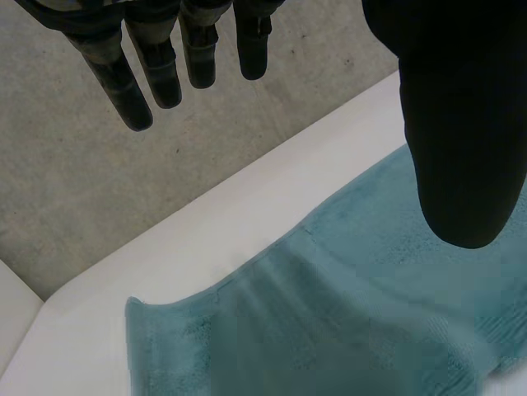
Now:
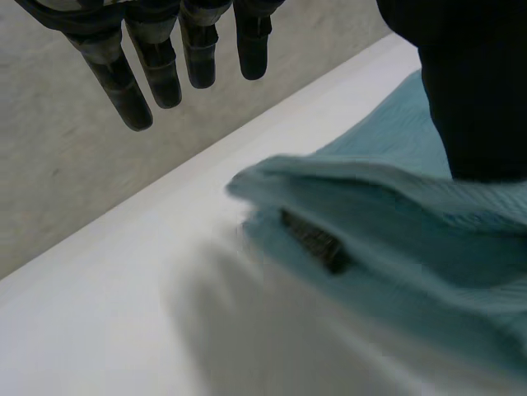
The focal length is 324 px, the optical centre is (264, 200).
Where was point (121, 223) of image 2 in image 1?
[233, 196]
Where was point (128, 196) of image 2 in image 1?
[232, 174]
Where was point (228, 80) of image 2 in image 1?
[321, 69]
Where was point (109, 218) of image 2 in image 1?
[219, 191]
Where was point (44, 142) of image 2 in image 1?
[170, 125]
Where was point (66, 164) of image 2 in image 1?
[185, 144]
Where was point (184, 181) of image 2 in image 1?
[284, 160]
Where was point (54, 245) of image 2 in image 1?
[173, 212]
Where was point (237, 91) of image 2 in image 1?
[329, 79]
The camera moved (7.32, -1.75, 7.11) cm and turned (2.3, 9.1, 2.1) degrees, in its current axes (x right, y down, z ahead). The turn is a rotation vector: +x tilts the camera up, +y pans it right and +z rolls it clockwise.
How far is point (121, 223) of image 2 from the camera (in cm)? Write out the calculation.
Match in image 1: (233, 196)
Lens distortion: small
With the camera's turn undone = (233, 196) rotated by (-2.3, -9.1, -2.1) degrees = (180, 211)
Shift in x = 180 − 121 = 59 px
Pixels from centre = 180 − 264 = -84 px
Depth = (focal length × move right − pixels from centre × move ahead) / shift = (324 × 7.32 − (-84) × 7.11) / 59 = (2371.68 − (-597.24)) / 59 = 2968.92 / 59 = 50.3 cm
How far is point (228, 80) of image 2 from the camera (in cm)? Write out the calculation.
Match in image 1: (321, 69)
Lens distortion: small
With the camera's turn undone = (321, 69) rotated by (-2.3, -9.1, -2.1) degrees = (264, 85)
Shift in x = 264 − 228 = 36 px
Pixels from centre = 264 − 264 = 0 px
Depth = (focal length × move right − pixels from centre × move ahead) / shift = (324 × 7.32 − 0 × 7.11) / 36 = (2371.68 − 0) / 36 = 2371.68 / 36 = 65.9 cm
